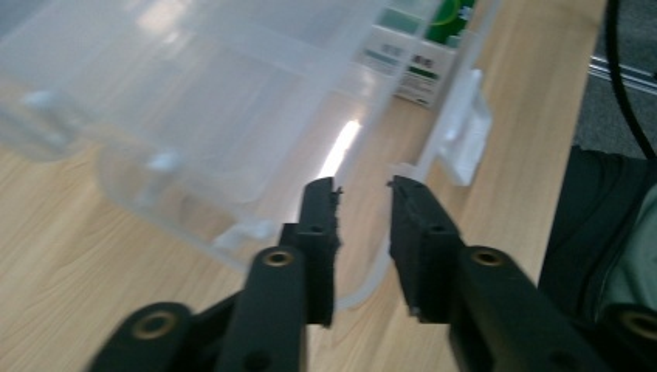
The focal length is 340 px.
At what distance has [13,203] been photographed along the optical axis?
0.31m

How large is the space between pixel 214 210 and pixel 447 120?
0.679 ft

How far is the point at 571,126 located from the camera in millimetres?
316

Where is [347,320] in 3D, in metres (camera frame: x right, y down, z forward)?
(0.015, 0.104, 0.262)

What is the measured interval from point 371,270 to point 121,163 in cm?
25.5

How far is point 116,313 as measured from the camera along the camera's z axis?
0.879 ft

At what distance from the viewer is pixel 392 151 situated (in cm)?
31.5

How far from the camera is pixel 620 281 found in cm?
30.6

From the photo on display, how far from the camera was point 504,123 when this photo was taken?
32.1 centimetres

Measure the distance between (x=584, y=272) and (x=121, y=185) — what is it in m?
0.44

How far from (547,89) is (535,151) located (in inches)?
2.97

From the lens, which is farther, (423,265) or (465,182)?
(465,182)

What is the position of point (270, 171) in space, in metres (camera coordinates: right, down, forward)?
(-0.053, -0.014, 0.306)

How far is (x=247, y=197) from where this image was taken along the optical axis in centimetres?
30.0

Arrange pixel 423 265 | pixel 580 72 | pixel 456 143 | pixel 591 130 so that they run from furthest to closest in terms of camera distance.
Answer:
pixel 591 130 → pixel 580 72 → pixel 456 143 → pixel 423 265

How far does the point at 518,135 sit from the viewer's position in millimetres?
315

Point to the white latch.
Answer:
(467,127)

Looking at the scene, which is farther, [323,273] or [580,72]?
[580,72]
